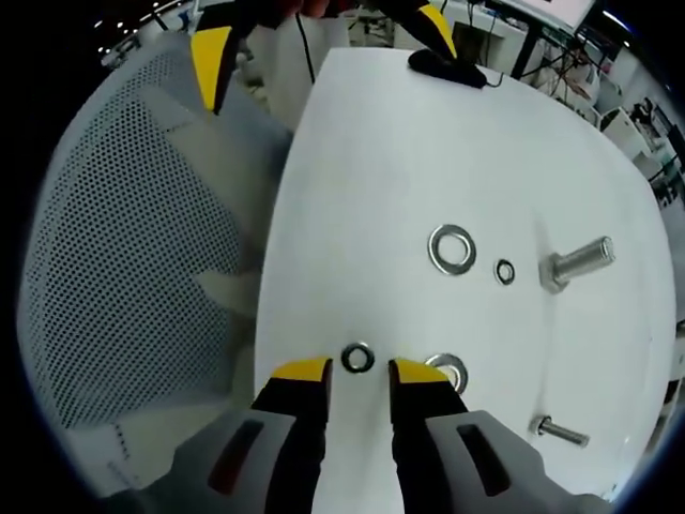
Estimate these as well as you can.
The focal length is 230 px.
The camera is 14cm above the table.
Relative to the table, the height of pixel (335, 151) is 0cm.
